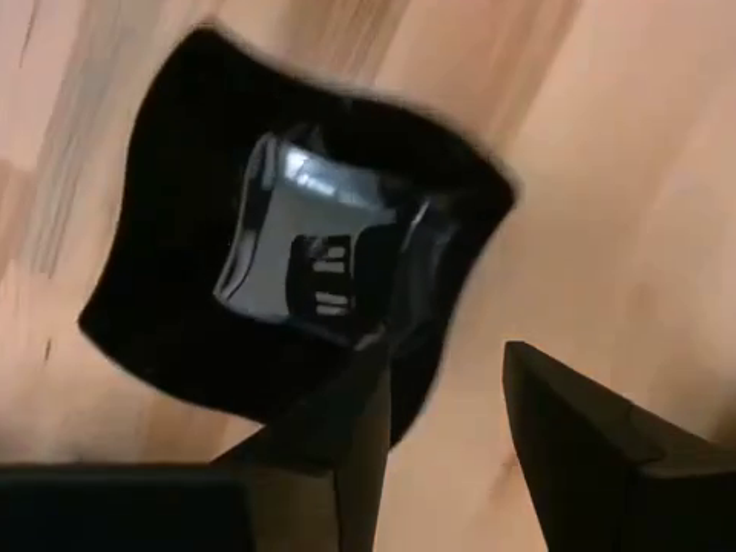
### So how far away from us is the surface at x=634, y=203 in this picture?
14.0 cm

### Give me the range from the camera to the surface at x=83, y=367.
17.4 cm

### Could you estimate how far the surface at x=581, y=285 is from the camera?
14.6 cm

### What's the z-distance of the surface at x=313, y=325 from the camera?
15.7 cm

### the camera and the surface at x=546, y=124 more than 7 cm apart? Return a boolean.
true

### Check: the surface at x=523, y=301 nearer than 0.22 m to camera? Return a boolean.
true

